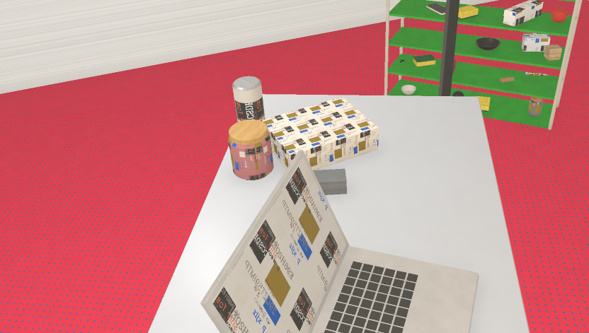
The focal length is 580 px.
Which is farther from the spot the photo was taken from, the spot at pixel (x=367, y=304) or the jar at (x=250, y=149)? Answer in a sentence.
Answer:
Out of the spot at pixel (x=367, y=304) and the jar at (x=250, y=149), the one further from the camera is the jar at (x=250, y=149).
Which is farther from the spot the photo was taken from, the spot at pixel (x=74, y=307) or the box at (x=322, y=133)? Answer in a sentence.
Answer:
Out of the spot at pixel (x=74, y=307) and the box at (x=322, y=133), the one further from the camera is the spot at pixel (x=74, y=307).
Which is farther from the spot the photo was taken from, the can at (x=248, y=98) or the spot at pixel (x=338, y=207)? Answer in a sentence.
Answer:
Out of the can at (x=248, y=98) and the spot at pixel (x=338, y=207), the one further from the camera is the can at (x=248, y=98).
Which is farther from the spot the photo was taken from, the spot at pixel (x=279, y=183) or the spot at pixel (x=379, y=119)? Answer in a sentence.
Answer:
Out of the spot at pixel (x=279, y=183) and the spot at pixel (x=379, y=119), the one further from the camera is the spot at pixel (x=379, y=119).
